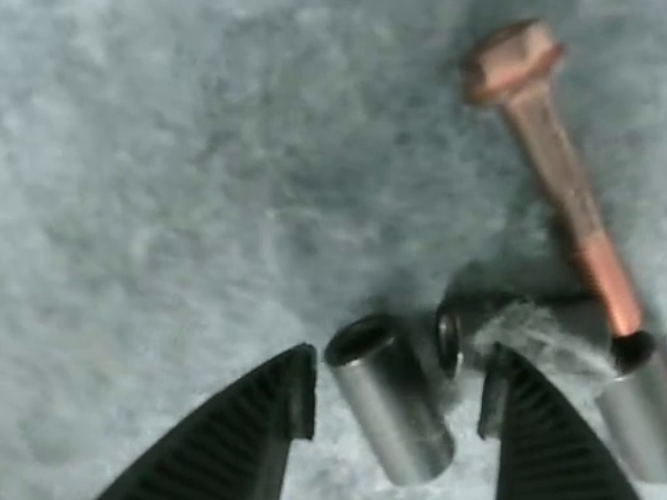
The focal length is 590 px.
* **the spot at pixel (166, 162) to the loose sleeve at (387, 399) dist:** 6.4cm
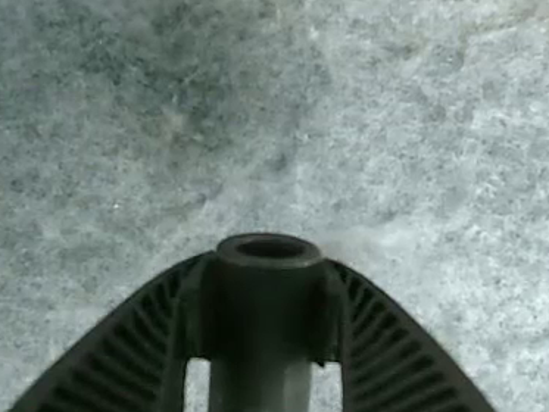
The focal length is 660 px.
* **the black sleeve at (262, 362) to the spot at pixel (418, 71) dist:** 10.8cm
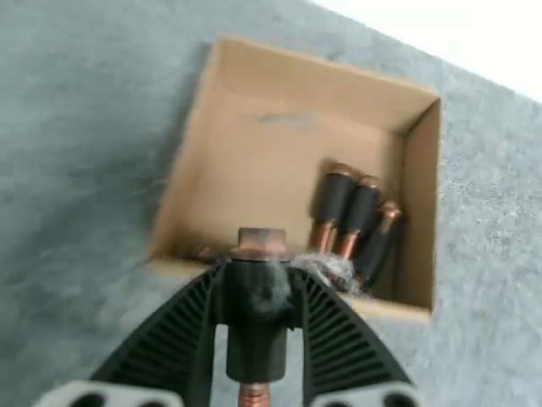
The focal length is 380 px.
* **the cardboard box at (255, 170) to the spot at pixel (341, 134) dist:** 7.6cm
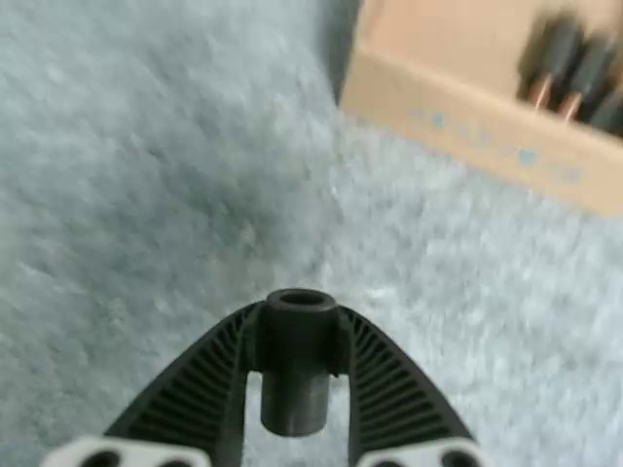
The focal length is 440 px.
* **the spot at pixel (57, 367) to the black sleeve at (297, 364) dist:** 12.5cm
